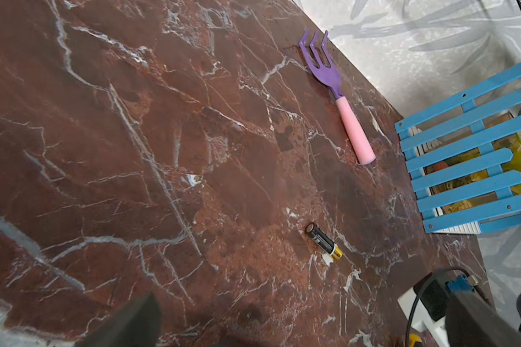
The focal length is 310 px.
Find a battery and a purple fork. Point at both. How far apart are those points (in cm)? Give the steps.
Battery: pixel (313, 230), depth ~ 32.2 cm
Purple fork: pixel (316, 54), depth ~ 49.3 cm
Offset across the image ~ 21.4 cm
Depth offset = 49.3 - 32.2 = 17.1 cm
Total distance = sqrt(offset across the image**2 + depth offset**2) = sqrt(21.4**2 + 17.1**2) = 27.4 cm
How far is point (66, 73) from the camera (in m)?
0.215
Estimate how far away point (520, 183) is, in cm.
47.2
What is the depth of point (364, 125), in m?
0.536
